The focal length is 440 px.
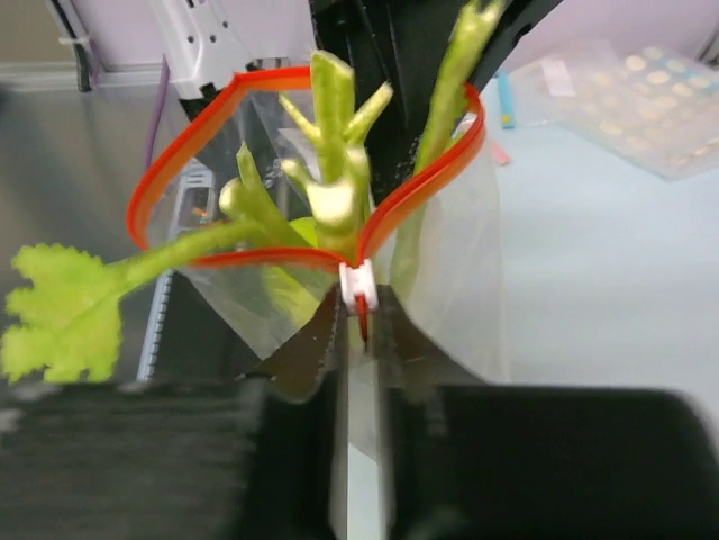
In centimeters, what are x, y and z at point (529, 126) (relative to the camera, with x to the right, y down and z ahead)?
(25.1, -25.0, 69.9)

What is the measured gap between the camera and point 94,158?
0.653 m

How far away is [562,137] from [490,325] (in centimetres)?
39.4

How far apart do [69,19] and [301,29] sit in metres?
0.308

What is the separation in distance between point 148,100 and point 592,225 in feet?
2.384

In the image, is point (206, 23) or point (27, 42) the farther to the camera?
point (27, 42)

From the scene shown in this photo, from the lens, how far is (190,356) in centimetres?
42.9

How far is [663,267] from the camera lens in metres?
0.510

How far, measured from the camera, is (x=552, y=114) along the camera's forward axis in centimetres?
70.8

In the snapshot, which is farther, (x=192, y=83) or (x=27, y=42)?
(x=27, y=42)

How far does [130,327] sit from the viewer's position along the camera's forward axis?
452 mm

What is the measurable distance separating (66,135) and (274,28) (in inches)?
14.57

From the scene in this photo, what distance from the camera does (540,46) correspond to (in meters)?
0.683

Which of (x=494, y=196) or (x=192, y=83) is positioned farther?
(x=494, y=196)

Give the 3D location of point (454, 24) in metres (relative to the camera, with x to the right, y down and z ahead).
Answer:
(0.031, -0.096, 0.162)

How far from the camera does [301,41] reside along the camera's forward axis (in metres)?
0.644

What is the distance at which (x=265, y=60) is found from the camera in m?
0.660
